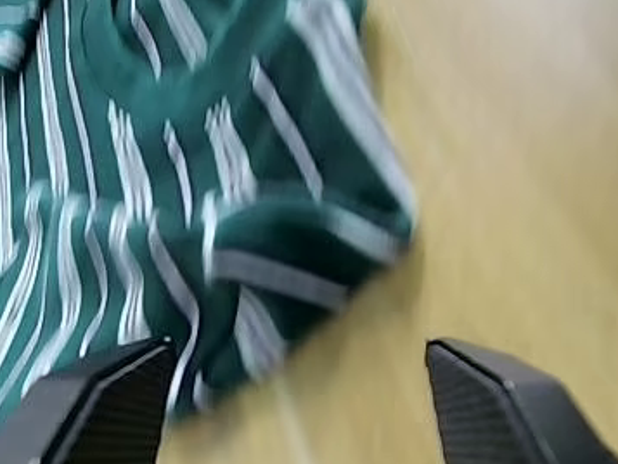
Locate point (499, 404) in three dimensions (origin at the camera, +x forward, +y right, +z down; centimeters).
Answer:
(6.8, 2.5, 2.3)

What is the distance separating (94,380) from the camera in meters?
0.070

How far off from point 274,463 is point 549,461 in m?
0.085

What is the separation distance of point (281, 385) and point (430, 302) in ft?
0.145

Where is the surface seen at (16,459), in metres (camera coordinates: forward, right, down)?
(0.057, -0.034, 0.026)

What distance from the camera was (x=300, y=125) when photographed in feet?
0.448

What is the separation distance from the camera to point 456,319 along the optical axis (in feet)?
0.378

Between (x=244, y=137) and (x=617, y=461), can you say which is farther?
(x=244, y=137)

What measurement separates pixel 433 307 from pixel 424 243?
0.051ft

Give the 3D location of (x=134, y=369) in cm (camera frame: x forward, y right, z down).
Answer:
(7.9, -2.7, 2.1)

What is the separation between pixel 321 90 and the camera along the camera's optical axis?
0.438 ft

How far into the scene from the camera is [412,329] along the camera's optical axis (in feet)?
0.393

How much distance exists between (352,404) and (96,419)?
0.070m

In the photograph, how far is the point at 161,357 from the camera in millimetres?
92

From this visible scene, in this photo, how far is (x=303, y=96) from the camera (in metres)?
0.136

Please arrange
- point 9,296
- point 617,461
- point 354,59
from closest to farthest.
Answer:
1. point 617,461
2. point 354,59
3. point 9,296

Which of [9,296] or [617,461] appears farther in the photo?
[9,296]

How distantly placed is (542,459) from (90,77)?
0.213 meters

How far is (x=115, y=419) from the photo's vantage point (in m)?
0.071

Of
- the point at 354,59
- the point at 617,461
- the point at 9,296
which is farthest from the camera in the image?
the point at 9,296

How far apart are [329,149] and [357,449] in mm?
72

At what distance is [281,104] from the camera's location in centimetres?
14.0

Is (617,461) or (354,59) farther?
(354,59)
